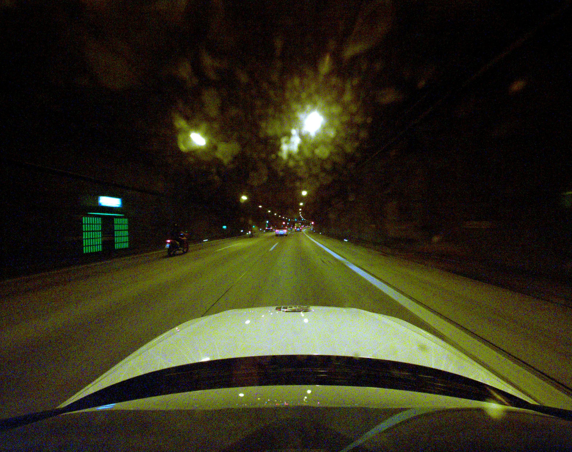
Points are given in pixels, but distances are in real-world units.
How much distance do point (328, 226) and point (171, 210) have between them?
25249 millimetres

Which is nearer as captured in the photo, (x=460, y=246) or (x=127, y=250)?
(x=460, y=246)

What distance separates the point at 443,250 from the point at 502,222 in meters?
2.62

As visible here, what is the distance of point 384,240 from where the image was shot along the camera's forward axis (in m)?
13.7

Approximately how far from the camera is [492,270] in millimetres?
6094

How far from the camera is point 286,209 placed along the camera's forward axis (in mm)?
44867

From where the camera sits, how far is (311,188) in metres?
21.5

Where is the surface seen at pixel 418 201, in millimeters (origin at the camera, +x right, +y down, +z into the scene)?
(5803, -1044, 9664)

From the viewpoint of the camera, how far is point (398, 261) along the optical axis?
8718 millimetres

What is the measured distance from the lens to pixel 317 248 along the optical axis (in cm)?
1456

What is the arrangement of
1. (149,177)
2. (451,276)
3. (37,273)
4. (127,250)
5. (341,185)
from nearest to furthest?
1. (451,276)
2. (37,273)
3. (127,250)
4. (149,177)
5. (341,185)

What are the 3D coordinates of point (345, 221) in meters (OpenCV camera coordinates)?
(6.28, -0.35, 24.44)

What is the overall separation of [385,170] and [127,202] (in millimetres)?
16100

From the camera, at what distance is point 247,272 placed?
7.16 metres

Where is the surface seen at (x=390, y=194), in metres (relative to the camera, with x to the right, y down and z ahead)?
(5.96, -1.78, 12.70)

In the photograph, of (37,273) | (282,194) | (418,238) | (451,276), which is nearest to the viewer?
(451,276)

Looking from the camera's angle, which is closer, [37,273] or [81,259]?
[37,273]

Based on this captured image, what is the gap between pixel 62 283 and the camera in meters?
5.97

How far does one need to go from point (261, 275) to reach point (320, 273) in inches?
72.1

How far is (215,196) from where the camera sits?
77.5 ft

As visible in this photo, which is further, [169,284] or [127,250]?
[127,250]

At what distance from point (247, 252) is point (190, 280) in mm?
6449

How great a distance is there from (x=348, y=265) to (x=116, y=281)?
7.52 meters
